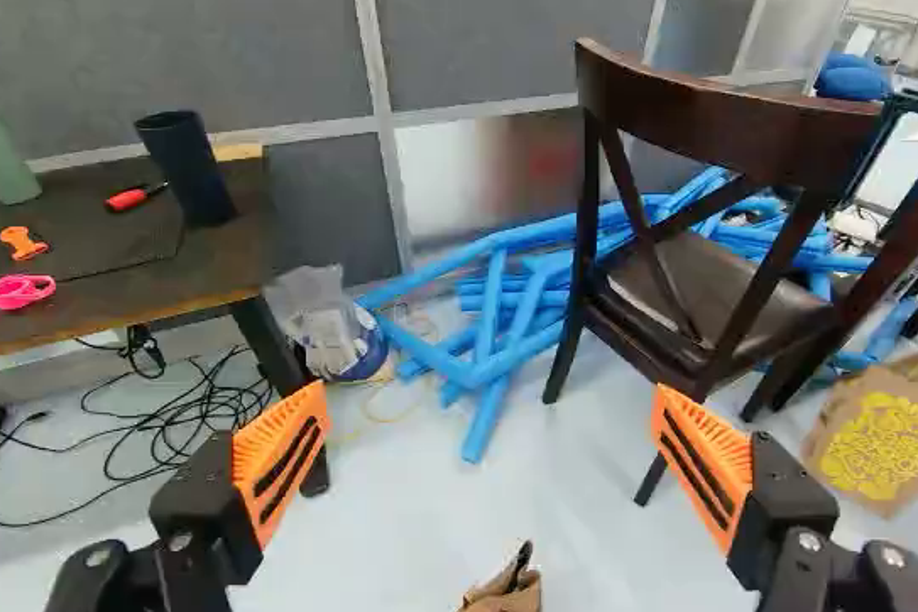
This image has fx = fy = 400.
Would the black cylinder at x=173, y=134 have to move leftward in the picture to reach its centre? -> No
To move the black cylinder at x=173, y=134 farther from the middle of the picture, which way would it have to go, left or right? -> Left
